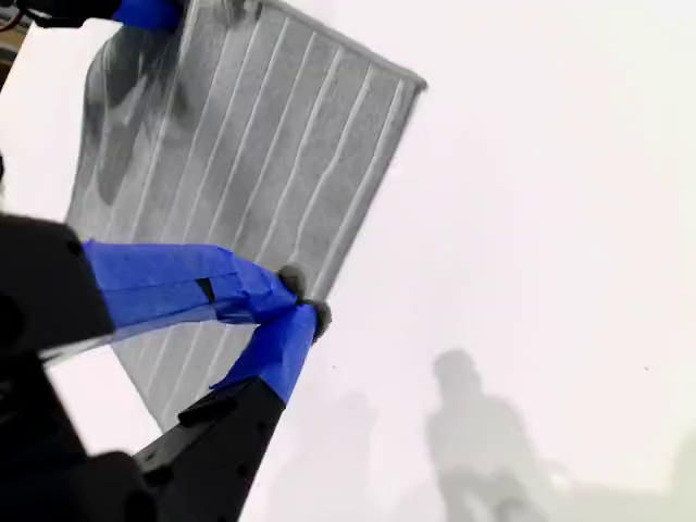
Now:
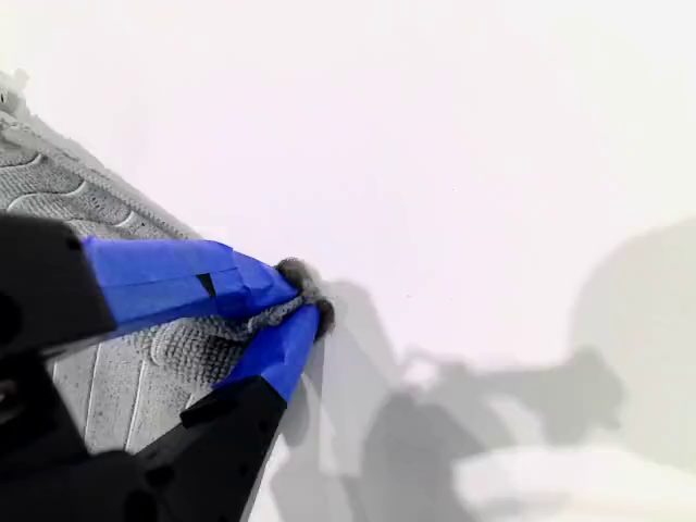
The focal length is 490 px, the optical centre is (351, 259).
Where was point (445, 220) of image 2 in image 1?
[517, 196]
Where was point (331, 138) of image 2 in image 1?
[461, 138]
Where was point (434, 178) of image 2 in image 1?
[517, 171]
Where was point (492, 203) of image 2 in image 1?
[547, 191]
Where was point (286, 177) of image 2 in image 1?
[426, 157]
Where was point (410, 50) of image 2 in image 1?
[521, 97]
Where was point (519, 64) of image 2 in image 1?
[581, 115]
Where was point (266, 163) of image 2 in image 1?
[417, 147]
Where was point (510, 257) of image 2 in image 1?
[550, 224]
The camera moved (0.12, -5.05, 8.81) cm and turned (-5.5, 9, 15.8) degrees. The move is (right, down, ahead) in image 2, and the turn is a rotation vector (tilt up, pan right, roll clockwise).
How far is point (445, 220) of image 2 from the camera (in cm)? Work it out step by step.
In image 1: (517, 196)
Lens distortion: small
Corrected for the turn = (517, 196) rotated by (5.5, -9, -15.8) degrees = (409, 119)
Disparity in y = 119 - 220 = -101 px
Pixels from centre = 119 - 259 = -140 px
Depth = (focal length · move down - pixels from centre · move ahead) / disparity = (490 · (-5.05) - (-140) · 8.81) / (-101) = (-2474.5 - (-1233.4)) / (-101) = -1241.1 / (-101) = 12.3 cm
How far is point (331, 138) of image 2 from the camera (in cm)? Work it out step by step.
In image 1: (461, 138)
Lens distortion: small
Corrected for the turn = (461, 138) rotated by (5.5, -9, -15.8) degrees = (342, 74)
Disparity in y = 74 - 138 = -64 px
Pixels from centre = 74 - 259 = -185 px
Depth = (focal length · move down - pixels from centre · move ahead) / disparity = (490 · (-5.05) - (-185) · 8.81) / (-64) = (-2474.5 - (-1629.85)) / (-64) = -844.65 / (-64) = 13.2 cm
